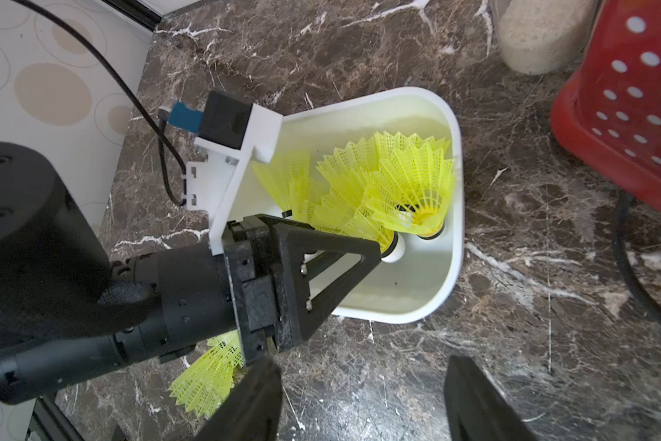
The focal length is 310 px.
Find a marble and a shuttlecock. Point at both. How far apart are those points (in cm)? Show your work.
Marble: at (375, 21), depth ≈ 35.1 cm
Shuttlecock: at (408, 194), depth ≈ 24.3 cm
Offset in the image plane ≈ 18.7 cm
Depth offset = 35.1 - 24.3 = 10.8 cm
Straight-line distance = √(offset in the image plane² + depth offset²) = √(18.7² + 10.8²) = 21.6 cm
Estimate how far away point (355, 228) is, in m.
0.252
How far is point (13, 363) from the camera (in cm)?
14.0
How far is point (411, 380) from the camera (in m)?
0.258
